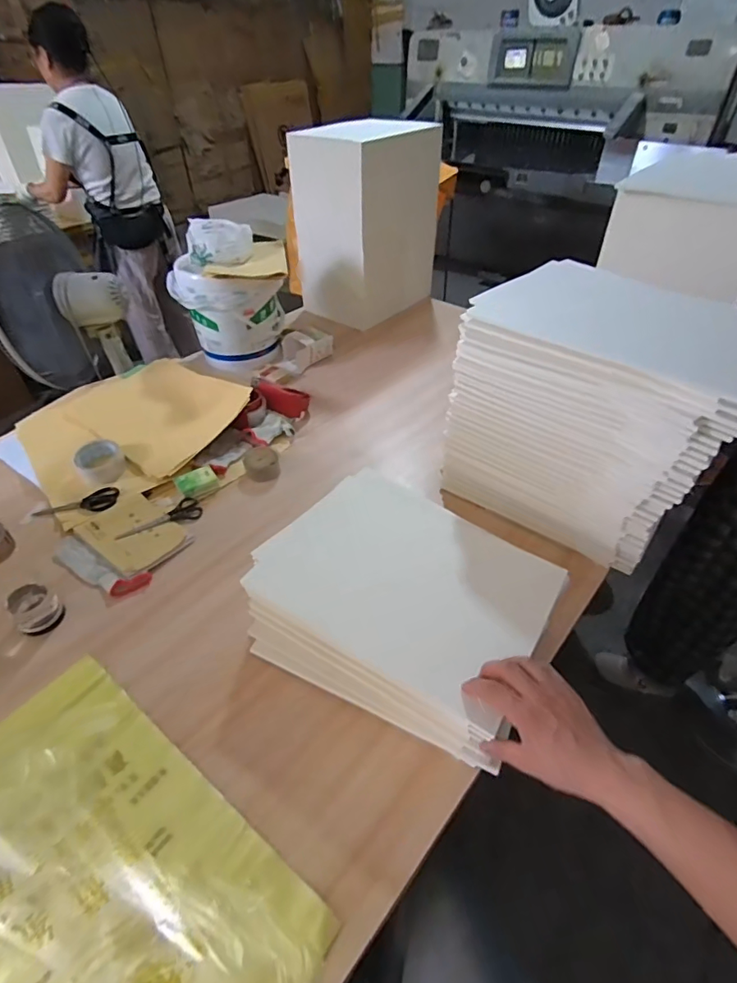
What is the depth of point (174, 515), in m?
0.940
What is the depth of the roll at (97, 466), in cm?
101.6
